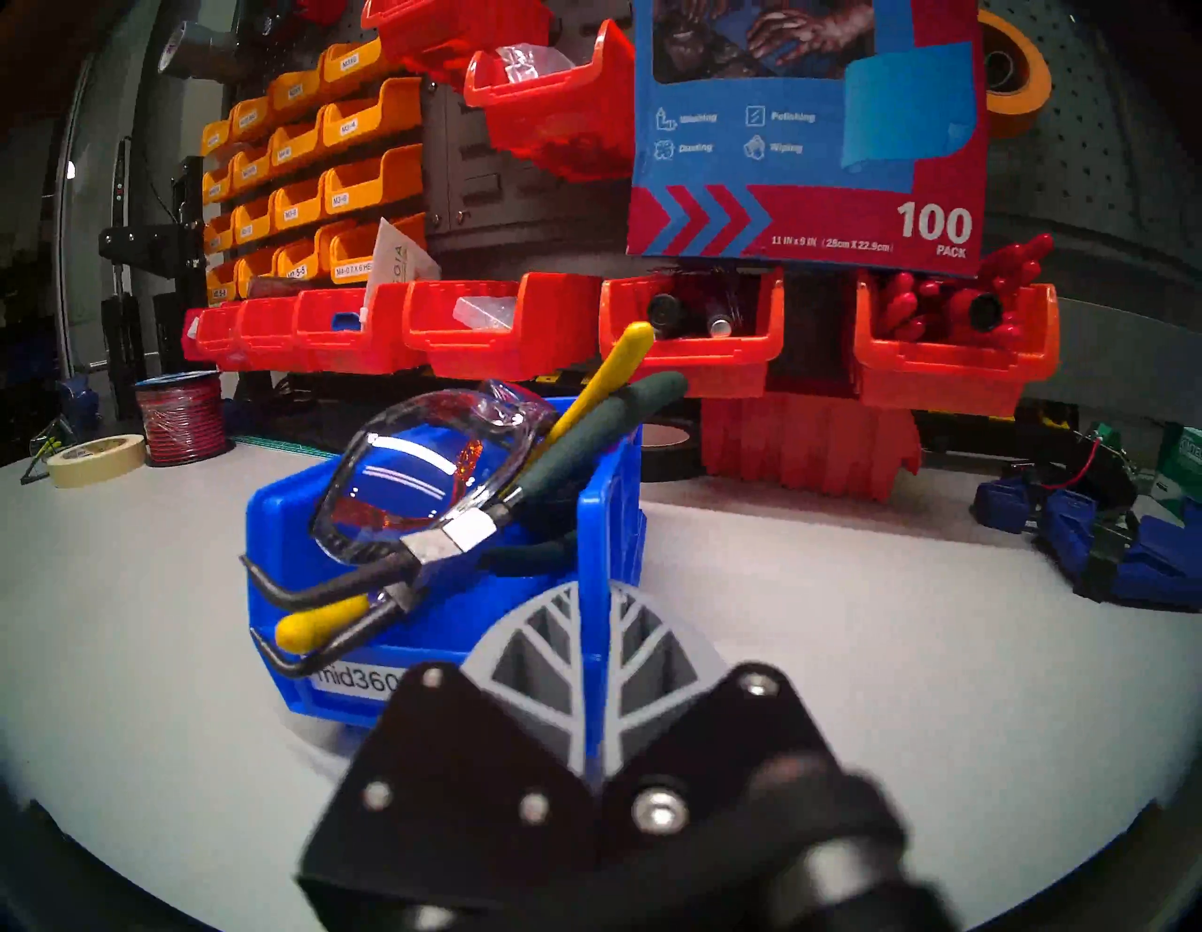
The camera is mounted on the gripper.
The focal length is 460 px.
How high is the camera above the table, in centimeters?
12.6cm
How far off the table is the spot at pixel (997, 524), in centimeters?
0.0cm
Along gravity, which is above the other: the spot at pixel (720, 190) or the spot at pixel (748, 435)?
the spot at pixel (720, 190)
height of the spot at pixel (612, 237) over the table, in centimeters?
19.7cm
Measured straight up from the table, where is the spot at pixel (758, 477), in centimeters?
0.0cm
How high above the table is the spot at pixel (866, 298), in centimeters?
13.6cm
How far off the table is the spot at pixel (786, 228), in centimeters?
16.9cm
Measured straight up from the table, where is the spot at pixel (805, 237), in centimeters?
16.4cm
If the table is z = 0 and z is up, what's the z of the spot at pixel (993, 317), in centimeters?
13.1cm
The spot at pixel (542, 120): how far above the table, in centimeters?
25.4cm
